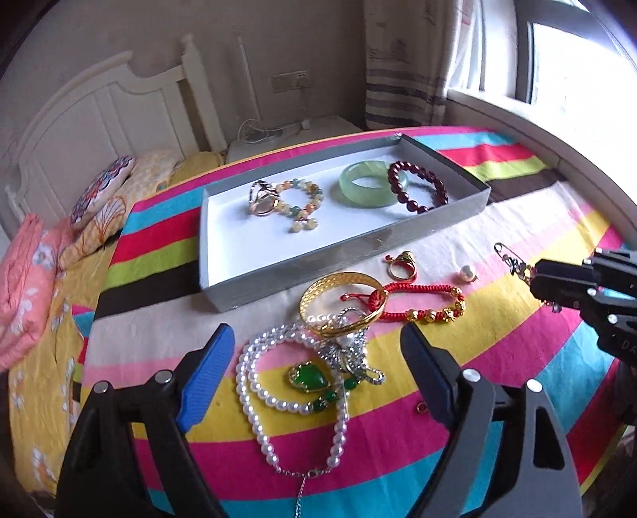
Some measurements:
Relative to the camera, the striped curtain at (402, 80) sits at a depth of 64.3 centimeters.
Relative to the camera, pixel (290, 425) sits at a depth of 12.6 centimeters.
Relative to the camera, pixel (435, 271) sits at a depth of 18.8 centimeters.
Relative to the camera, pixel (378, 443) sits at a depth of 11.2 centimeters.
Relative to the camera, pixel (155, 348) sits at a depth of 17.0 centimeters.
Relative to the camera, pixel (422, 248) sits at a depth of 20.6 centimeters.
